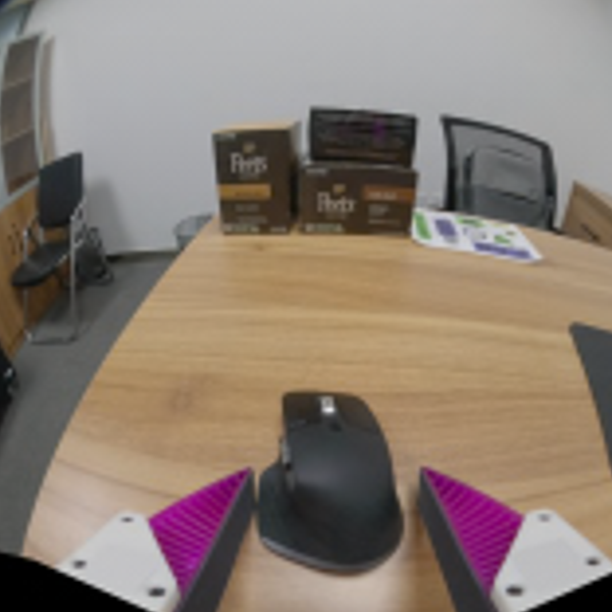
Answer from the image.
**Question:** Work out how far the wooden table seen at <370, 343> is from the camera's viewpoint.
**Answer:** approx. 28.7 centimetres

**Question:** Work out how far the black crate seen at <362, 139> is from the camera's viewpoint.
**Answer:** approx. 38.4 centimetres

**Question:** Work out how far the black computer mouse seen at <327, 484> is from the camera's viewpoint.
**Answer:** approx. 15.0 centimetres

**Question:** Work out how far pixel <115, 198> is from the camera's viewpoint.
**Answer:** approx. 174.3 centimetres

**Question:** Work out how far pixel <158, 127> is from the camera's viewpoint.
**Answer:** approx. 149.2 centimetres

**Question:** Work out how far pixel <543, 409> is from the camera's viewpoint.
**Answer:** approx. 21.8 centimetres

